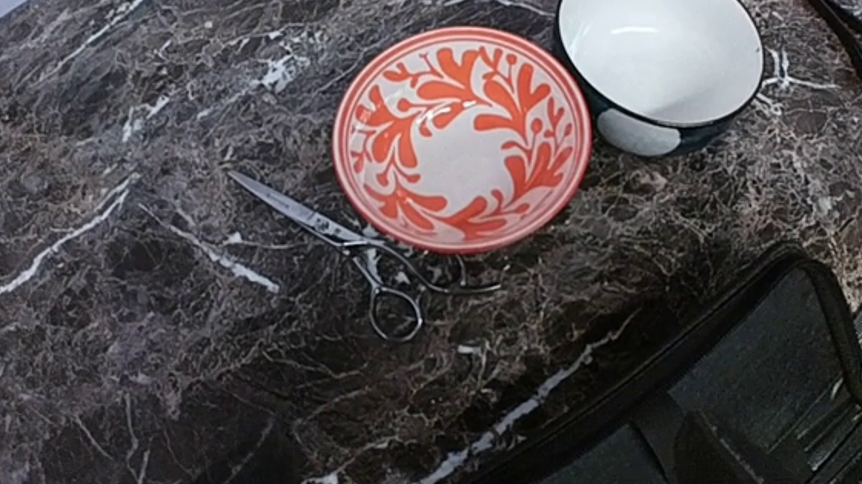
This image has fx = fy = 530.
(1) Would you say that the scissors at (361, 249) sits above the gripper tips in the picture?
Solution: yes
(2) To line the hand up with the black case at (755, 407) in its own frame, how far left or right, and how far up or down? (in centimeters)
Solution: 12.7 right; 9.8 down
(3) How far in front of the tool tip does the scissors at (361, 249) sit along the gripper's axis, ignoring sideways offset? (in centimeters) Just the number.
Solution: 16.6
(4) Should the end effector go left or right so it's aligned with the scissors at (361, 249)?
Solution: left
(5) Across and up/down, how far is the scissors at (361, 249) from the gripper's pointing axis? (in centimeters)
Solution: 6.4 left; 5.9 down
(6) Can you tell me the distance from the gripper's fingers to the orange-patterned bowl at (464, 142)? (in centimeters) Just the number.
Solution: 19.8
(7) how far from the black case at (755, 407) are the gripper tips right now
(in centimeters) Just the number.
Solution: 18.0
